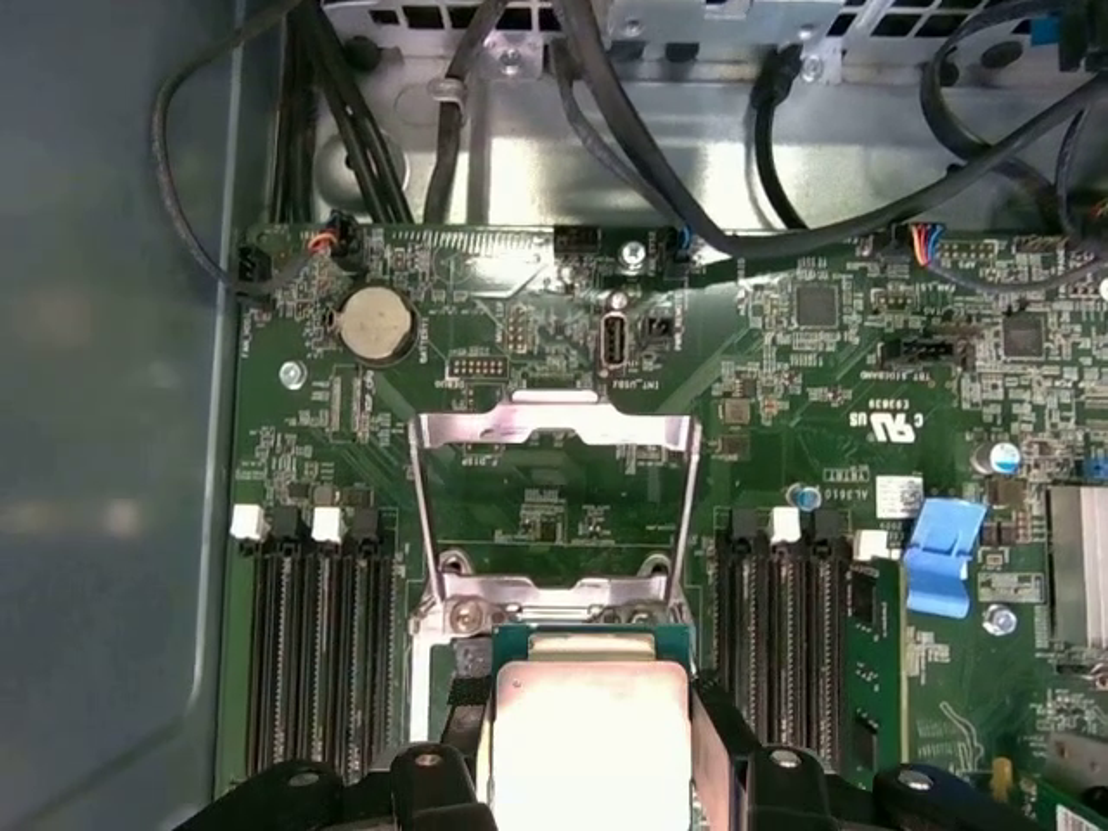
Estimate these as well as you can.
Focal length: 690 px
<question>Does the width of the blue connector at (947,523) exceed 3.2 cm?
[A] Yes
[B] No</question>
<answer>B</answer>
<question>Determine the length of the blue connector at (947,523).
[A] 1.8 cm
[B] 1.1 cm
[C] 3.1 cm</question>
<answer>C</answer>
